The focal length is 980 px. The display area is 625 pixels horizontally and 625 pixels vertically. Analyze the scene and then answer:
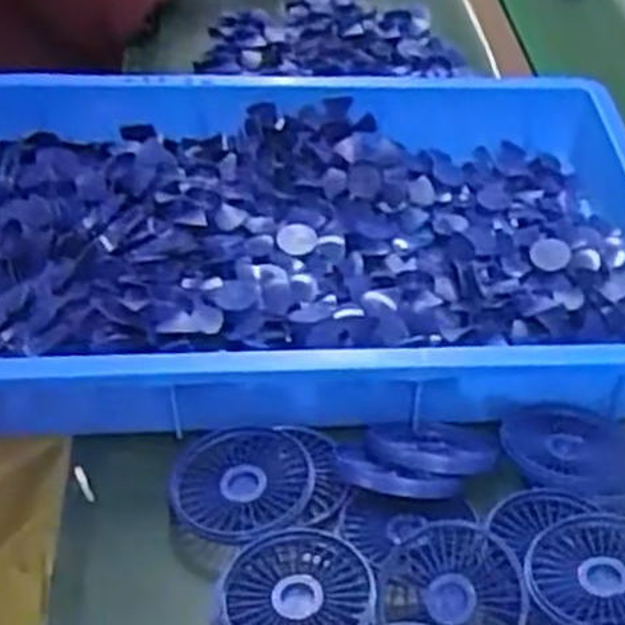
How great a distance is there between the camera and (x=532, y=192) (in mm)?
855

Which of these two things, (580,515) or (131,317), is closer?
(580,515)

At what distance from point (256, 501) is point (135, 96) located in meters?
0.411

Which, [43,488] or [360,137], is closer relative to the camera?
[360,137]

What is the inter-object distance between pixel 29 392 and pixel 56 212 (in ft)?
0.658

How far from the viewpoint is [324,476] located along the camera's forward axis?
0.613 meters

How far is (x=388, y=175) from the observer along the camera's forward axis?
0.844 metres

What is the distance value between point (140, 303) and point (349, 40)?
468mm

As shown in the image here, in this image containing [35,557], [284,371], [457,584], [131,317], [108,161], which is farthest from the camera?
[35,557]

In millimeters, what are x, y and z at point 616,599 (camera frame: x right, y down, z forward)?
(170, 160, 530)

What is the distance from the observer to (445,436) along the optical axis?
0.641 metres

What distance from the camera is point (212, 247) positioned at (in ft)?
2.459

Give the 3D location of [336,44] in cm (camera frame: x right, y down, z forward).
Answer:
(2.6, -27.6, 104.6)

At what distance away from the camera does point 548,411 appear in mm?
645

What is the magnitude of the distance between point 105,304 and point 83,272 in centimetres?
4.2

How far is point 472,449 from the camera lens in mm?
622

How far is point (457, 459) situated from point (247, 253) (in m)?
0.248

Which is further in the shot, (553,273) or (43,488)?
(43,488)

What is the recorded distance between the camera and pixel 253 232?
76.8cm

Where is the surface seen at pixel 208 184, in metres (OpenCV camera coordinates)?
(-0.083, -0.103, 0.822)

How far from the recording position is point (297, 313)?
0.688m

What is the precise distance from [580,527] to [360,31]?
642 mm

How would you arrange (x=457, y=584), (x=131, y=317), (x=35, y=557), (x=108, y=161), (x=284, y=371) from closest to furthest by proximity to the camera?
(x=457, y=584), (x=284, y=371), (x=131, y=317), (x=108, y=161), (x=35, y=557)
